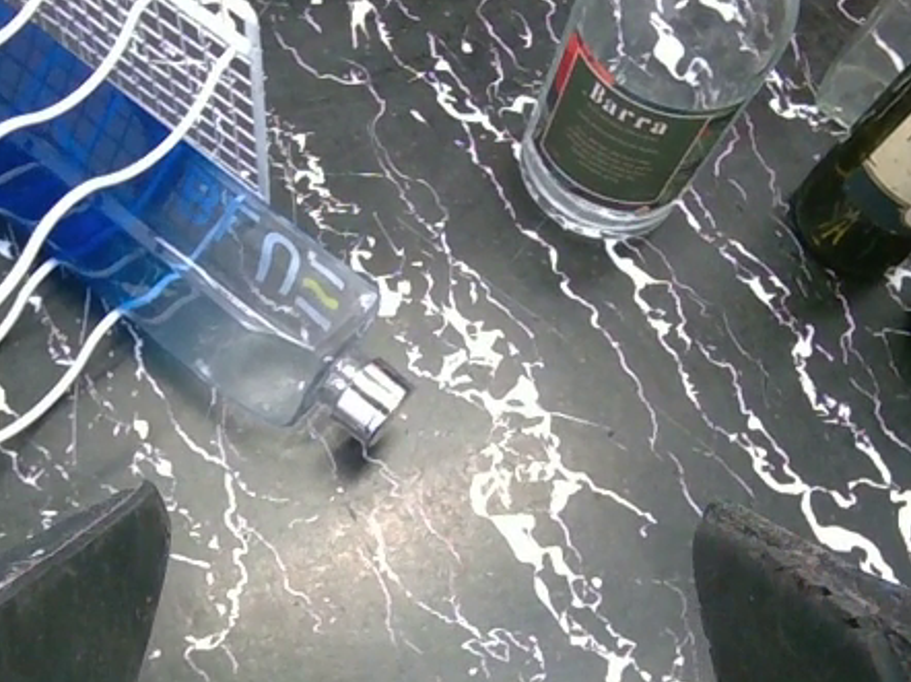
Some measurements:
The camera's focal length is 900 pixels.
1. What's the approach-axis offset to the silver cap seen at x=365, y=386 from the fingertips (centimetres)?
Roughly 16.5 centimetres
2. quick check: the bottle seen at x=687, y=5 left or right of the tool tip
Right
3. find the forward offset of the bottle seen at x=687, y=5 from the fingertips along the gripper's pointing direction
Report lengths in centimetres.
Roughly 26.7 centimetres
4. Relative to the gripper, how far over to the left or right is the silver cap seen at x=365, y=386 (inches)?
Left 1.1 inches
